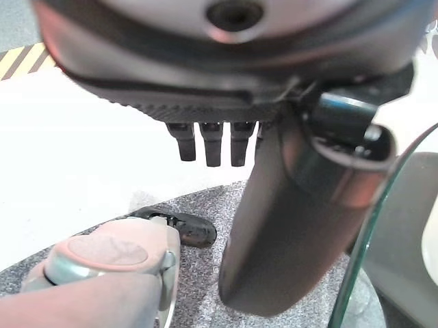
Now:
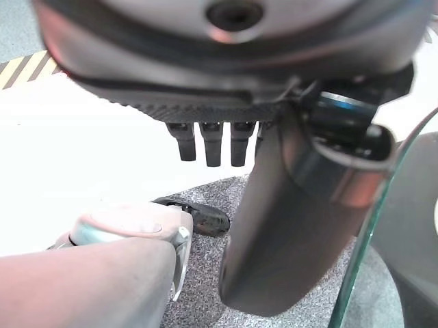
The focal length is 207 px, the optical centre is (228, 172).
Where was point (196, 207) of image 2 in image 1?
[181, 218]
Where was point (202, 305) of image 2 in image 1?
[186, 318]
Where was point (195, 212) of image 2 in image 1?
[181, 223]
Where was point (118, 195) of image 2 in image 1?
[99, 204]
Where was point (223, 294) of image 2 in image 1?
on the gripper
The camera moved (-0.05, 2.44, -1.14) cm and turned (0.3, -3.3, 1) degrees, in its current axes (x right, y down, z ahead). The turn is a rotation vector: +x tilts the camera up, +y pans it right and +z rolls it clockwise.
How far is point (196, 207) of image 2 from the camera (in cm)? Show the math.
Same point in image 1: (181, 218)
Lens distortion: small
Corrected for the turn = (181, 218) rotated by (-0.3, 3.3, -1) degrees = (194, 219)
Disparity in y = 219 - 207 = 12 px
Pixels from centre = 219 - 172 = 47 px
Depth = (focal length · move down - pixels from centre · move ahead) / disparity = (207 · 2.44 - 47 · (-1.14)) / 12 = (505.08 - (-53.58)) / 12 = 558.66 / 12 = 46.6 cm
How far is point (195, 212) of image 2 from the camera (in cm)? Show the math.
Same point in image 1: (181, 223)
Lens distortion: small
Corrected for the turn = (181, 223) rotated by (-0.3, 3.3, -1) degrees = (194, 224)
Disparity in y = 224 - 212 = 12 px
Pixels from centre = 224 - 172 = 52 px
Depth = (focal length · move down - pixels from centre · move ahead) / disparity = (207 · 2.44 - 52 · (-1.14)) / 12 = (505.08 - (-59.28)) / 12 = 564.36 / 12 = 47.0 cm
